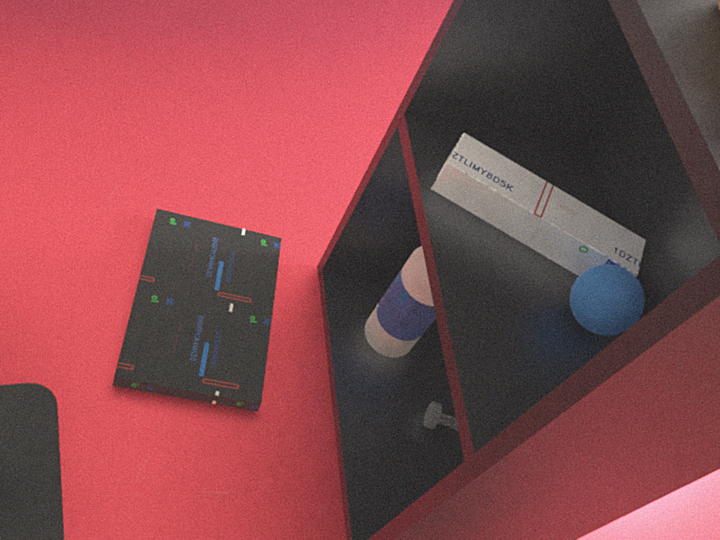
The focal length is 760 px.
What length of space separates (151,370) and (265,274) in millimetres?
174

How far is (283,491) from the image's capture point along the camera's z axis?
75.3 centimetres

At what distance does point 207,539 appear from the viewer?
70.4cm

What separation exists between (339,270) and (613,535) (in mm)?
430

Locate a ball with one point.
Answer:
(607, 300)

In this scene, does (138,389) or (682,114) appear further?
(138,389)

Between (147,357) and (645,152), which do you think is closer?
(645,152)

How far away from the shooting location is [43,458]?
27.03 inches

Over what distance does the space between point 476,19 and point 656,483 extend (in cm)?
39.3

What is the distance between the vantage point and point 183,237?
0.856 m

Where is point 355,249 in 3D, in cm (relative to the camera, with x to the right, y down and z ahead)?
(-0.6, -2.3, 87.2)

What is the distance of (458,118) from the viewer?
710 millimetres

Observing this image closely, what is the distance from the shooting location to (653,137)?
67.2 cm

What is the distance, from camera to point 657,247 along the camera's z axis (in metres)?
0.656

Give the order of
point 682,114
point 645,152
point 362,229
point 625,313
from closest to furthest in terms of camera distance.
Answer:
point 682,114, point 625,313, point 645,152, point 362,229

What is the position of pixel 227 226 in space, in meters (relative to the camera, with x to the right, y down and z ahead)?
(-0.154, -0.051, 0.884)

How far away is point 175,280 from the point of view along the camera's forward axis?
2.695 feet

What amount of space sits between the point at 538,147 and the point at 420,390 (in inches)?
11.75

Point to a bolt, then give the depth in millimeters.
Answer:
[437, 417], 809 millimeters
